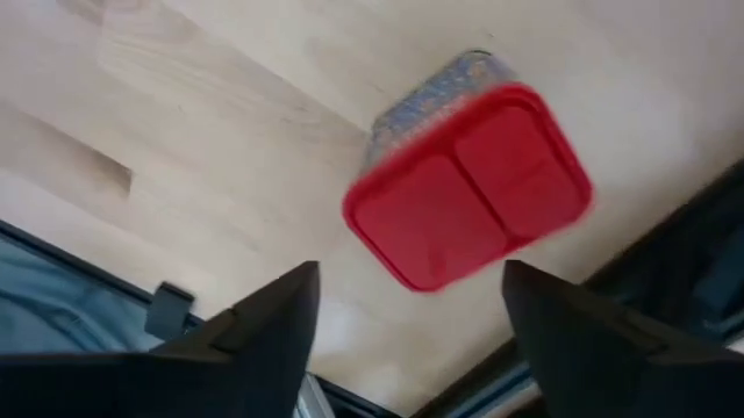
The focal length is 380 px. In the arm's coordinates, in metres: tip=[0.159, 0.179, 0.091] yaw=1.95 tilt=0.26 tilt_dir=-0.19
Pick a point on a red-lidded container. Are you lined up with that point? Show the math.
Red-lidded container: pixel (470, 185)
Where the gripper would land: (422, 144)
Offset right in the image ≈ 0.015 m
Offset up in the image ≈ 0.023 m, after correcting for the viewing angle (in raw pixels, the point is below the landing spot)
Image right, in the arm's axes = (cos(yaw), sin(yaw)) = (cos(1.95), sin(1.95)) = (-0.370, 0.929)
Image up, in the arm's axes = (-sin(yaw), cos(yaw)) = (-0.929, -0.370)
Move = offset right × image right + offset up × image up = 0.015 × (-0.370, 0.929) + 0.023 × (-0.929, -0.370) = (-0.027, 0.005) m
Target = tip + move = (0.159, 0.179) + (-0.027, 0.005) = (0.132, 0.184) m
Distance to move = √((-0.027)² + 0.005²) = 0.027 m
Lined up (within 0.02 m)? 0.027 ≥ 0.02, so no
